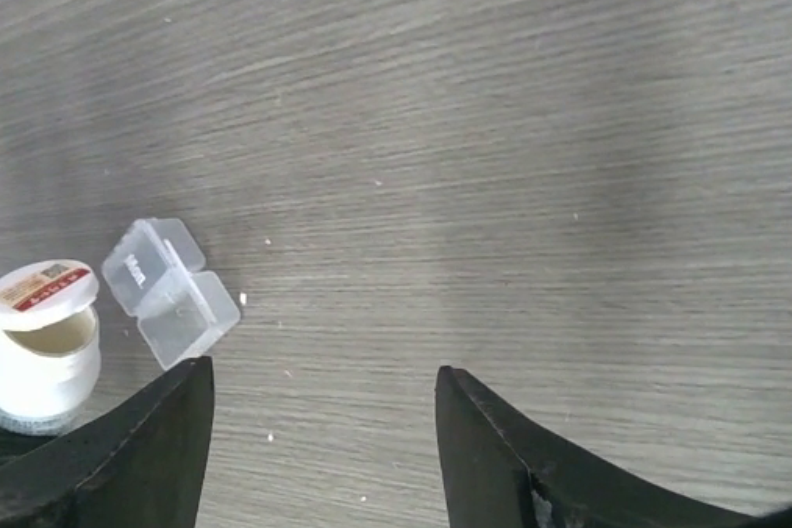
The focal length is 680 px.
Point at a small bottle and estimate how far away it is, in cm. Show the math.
Location: (32, 356)
Endpoints: (17, 432), (55, 261)
Size in the image = √((55 − 17)² + (432 − 261)²) = 175 px
Real size ≈ 6.8 cm
Distance from the camera = focal length × real size ÷ size in the image = 680 × 6.8 ÷ 175 = 26.4 cm
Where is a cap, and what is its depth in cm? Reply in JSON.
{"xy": [39, 292], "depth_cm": 24.1}
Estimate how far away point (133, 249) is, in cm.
28.6
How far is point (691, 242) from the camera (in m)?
0.193
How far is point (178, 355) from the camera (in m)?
0.285
